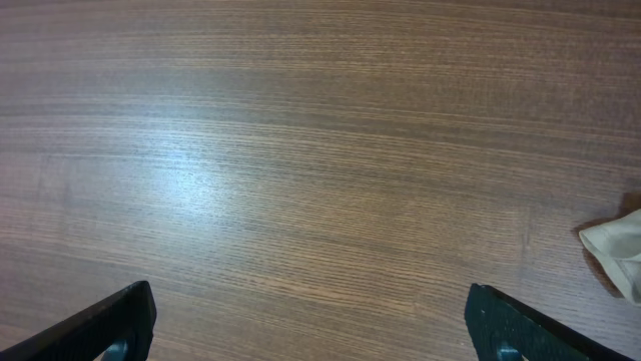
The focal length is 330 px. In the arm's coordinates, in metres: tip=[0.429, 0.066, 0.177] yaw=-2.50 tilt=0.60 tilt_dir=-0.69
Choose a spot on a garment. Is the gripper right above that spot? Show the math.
Garment: at (611, 240)
Where the gripper would land: (353, 254)
Offset right in the image ≈ 0.189 m
Offset up in the image ≈ 0.015 m
Image right, in the arm's axes = (cos(yaw), sin(yaw)) = (cos(-2.50), sin(-2.50)) = (-0.801, -0.598)
Image up, in the arm's axes = (-sin(yaw), cos(yaw)) = (0.598, -0.801)
Move = offset right · image right + offset up · image up = 0.189 · (-0.801, -0.598) + 0.015 · (0.598, -0.801) = (-0.142, -0.125) m
New position = tip + move = (0.429, 0.066) + (-0.142, -0.125) = (0.287, -0.059) m
Distance to move = √((-0.142)² + (-0.125)²) = 0.189 m
Lined up (within 0.02 m)? 0.189 ≥ 0.02, so no
